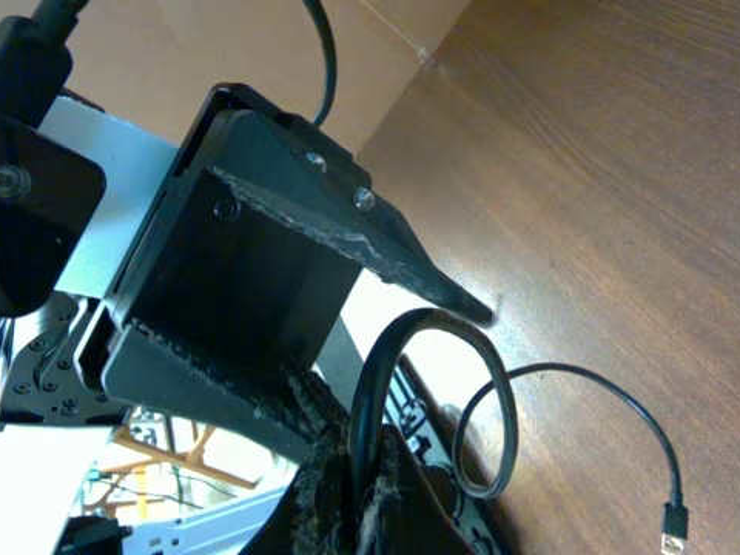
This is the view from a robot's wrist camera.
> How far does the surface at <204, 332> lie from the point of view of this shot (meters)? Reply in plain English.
The estimated depth of the surface at <204, 332> from the camera is 0.151 meters.
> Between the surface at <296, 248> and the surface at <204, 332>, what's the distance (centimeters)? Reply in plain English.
The real-world distance between the surface at <296, 248> and the surface at <204, 332> is approximately 3.8 centimeters.
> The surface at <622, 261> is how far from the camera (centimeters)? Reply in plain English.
The distance from the camera to the surface at <622, 261> is 51.3 centimeters.
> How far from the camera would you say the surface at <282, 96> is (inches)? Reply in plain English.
Measured from the camera, the surface at <282, 96> is 29.8 inches away.
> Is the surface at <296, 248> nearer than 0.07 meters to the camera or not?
No
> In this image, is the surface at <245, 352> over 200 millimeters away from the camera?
No
